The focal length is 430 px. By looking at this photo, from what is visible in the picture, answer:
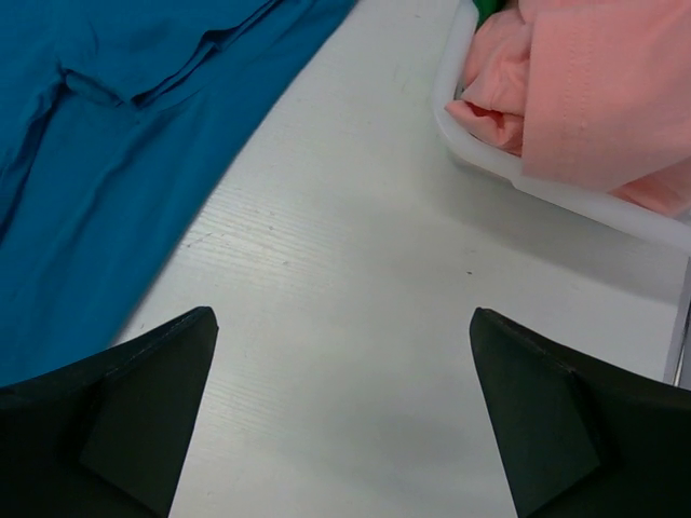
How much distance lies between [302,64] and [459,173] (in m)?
0.155

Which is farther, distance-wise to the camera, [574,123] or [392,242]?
[392,242]

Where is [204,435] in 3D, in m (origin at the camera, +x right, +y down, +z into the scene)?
(-0.100, 0.131, 0.310)

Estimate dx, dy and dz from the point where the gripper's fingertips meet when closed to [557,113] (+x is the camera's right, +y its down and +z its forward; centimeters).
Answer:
(9.8, -8.6, 4.3)

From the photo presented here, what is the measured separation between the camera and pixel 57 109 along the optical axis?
0.324m

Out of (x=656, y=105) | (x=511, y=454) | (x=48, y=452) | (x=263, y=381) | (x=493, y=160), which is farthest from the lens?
(x=263, y=381)

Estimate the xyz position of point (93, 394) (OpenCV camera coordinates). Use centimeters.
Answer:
(-4.7, 2.6, 7.9)

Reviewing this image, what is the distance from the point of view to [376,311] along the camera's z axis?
32.8cm

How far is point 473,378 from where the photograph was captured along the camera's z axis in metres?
0.326

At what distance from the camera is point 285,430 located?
31.4 cm

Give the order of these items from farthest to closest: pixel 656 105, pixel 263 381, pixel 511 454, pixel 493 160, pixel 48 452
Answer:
1. pixel 263 381
2. pixel 493 160
3. pixel 656 105
4. pixel 511 454
5. pixel 48 452

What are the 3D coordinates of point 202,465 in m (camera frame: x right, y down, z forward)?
(-0.101, 0.152, 0.307)

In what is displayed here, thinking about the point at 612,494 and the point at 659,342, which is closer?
the point at 612,494

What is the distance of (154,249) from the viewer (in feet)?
1.044

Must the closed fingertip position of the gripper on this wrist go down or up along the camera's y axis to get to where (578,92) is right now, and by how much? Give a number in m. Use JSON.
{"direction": "up", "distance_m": 0.094}

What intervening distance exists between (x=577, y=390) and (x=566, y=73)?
0.163 metres

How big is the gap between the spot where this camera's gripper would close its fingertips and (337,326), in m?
0.179

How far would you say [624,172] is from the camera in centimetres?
20.6

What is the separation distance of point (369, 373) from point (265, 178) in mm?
171

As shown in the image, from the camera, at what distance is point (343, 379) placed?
320mm

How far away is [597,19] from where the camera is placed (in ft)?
0.621

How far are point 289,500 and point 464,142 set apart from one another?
0.896ft

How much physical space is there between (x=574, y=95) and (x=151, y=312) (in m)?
0.301

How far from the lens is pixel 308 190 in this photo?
335 mm

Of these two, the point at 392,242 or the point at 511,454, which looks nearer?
the point at 511,454

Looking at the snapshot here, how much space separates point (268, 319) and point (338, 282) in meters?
0.060

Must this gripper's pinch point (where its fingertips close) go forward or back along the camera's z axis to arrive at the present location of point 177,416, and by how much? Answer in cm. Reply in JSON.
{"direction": "back", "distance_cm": 3.2}
